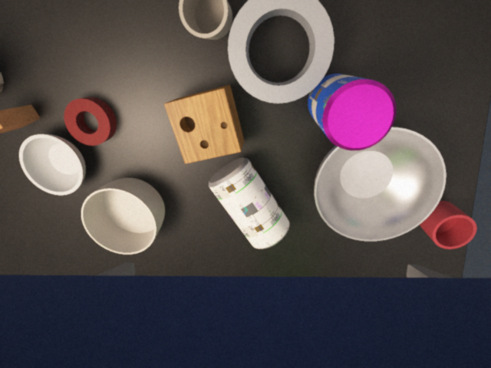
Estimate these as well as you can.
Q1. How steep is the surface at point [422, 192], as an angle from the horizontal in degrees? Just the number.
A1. 54

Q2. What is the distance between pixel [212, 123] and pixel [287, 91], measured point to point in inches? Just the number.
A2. 3.8

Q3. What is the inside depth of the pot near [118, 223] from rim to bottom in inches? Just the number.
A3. 1.9

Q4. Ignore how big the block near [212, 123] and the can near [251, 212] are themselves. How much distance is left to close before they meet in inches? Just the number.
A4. 0.7

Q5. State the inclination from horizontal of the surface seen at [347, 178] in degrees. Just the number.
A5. 0

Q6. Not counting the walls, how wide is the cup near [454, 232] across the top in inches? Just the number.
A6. 1.9

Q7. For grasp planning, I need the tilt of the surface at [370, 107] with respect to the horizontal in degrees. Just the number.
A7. 0

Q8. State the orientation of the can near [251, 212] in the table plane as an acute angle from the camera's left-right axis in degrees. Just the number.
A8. 57

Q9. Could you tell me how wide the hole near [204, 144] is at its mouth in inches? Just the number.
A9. 0.4

